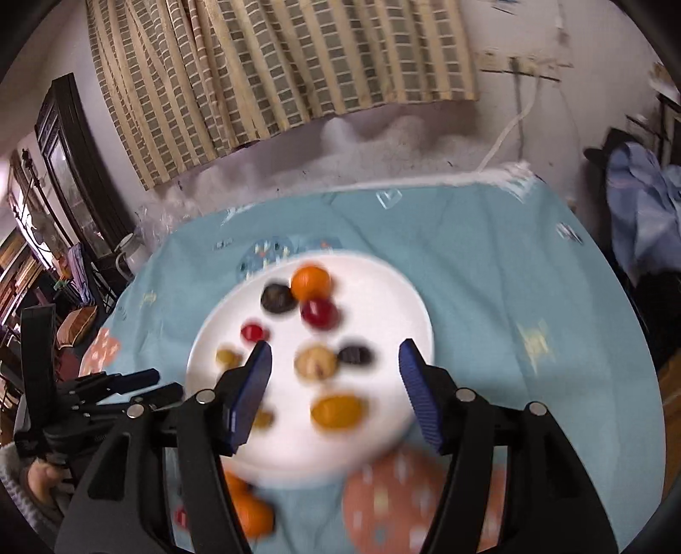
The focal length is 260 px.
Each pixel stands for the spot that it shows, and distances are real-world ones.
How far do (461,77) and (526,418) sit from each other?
2.656 ft

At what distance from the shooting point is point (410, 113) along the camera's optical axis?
2.423ft

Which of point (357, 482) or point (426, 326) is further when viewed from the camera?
point (426, 326)

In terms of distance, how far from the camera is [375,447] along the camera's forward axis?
151 mm

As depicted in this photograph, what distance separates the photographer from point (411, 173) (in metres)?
0.91

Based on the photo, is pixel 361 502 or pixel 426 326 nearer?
pixel 361 502

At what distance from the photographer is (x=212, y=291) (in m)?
0.38

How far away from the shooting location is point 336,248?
350mm

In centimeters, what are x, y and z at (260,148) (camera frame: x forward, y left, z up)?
(91.2, 30.3, 51.1)

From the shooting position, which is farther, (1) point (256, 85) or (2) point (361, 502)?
(1) point (256, 85)

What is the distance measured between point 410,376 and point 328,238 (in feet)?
0.96

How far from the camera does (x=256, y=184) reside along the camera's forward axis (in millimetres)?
1033

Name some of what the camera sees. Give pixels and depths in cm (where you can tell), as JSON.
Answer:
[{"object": "curtain", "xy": [277, 64], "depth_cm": 57.4}, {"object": "tan fruit", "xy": [316, 362], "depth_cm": 21.6}, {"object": "loose orange fruit", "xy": [249, 507]}, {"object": "plate", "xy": [383, 307], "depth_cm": 26.0}]

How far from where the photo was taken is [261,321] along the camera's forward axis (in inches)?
11.96

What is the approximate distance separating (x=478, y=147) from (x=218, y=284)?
92.6cm

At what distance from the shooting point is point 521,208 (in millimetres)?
301

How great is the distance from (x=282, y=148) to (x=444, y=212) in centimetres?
77.5

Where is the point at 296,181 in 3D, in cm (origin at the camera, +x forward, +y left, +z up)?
(100.5, 16.7, 39.5)
